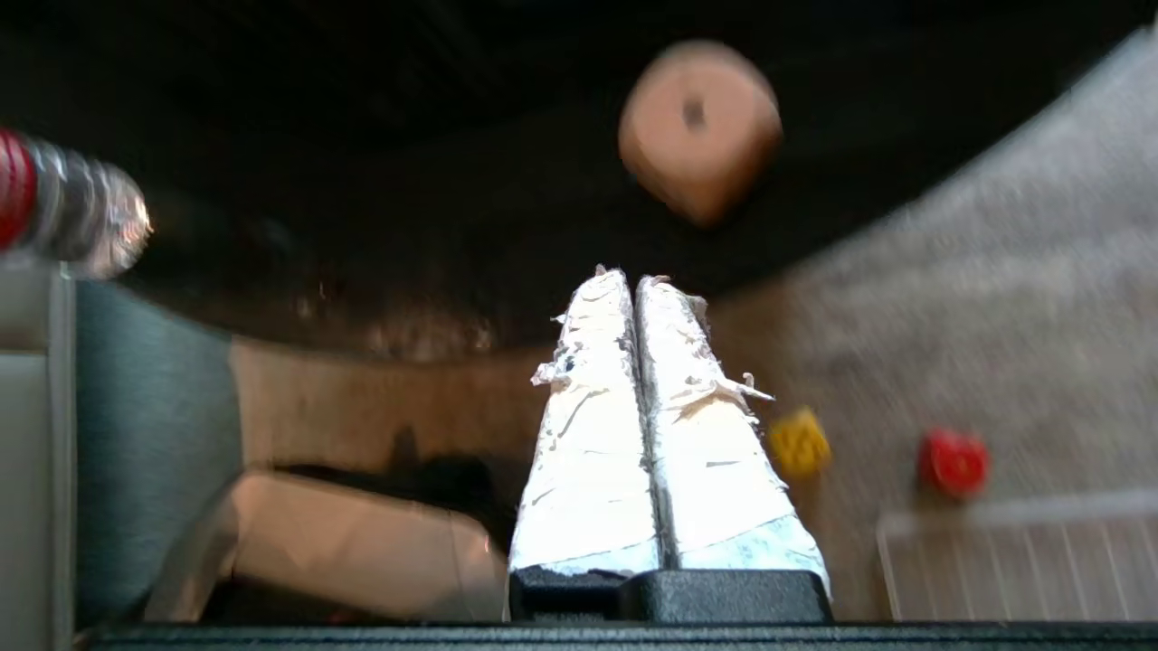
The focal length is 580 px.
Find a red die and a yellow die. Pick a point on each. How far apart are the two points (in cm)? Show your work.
Red die: pixel (953, 463), depth: about 60.0 cm
Yellow die: pixel (800, 440), depth: about 64.2 cm
Gap across the image: about 14.6 cm
Depth gap = 64.2 - 60.0 = 4.2 cm
Total distance = sqrt(gap across the image^2 + depth gap^2) = sqrt(14.6^2 + 4.2^2) = 15.2 cm
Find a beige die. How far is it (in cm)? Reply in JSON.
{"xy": [698, 127], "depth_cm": 23.4}
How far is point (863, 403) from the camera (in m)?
0.65
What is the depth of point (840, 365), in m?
0.67
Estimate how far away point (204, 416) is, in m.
0.90
